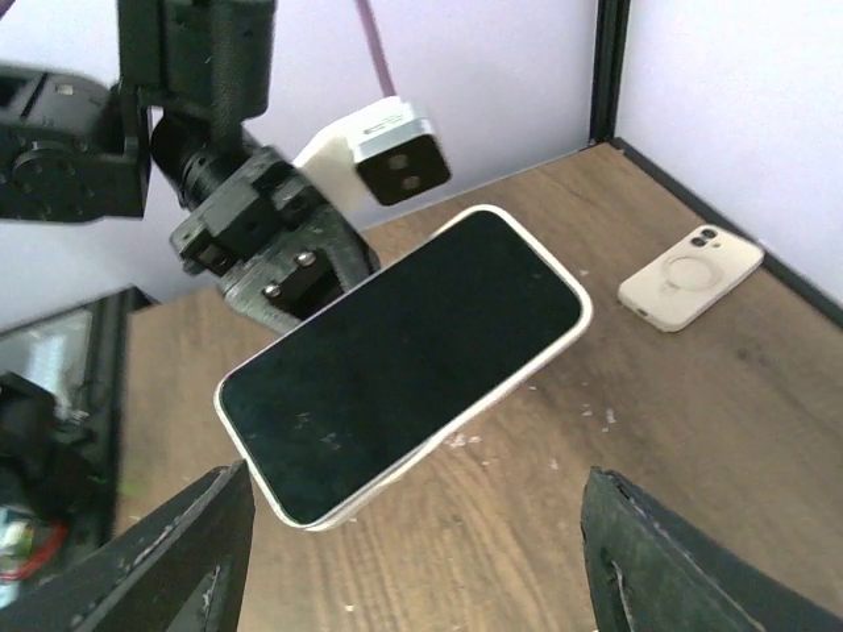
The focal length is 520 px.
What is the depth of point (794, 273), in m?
0.541
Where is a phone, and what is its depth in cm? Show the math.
Location: (402, 382)
Endpoints: (352, 290), (452, 433)
Span in the image = √((452 − 352)² + (433 − 290)²) = 174 px
Physical span ≈ 7.3 cm
Distance from the camera = focal length × physical span / span in the image = 520 × 7.3 / 174 = 21.8 cm
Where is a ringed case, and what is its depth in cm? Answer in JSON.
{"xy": [692, 274], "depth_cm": 54.0}
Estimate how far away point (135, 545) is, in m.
0.065
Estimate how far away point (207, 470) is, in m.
0.503
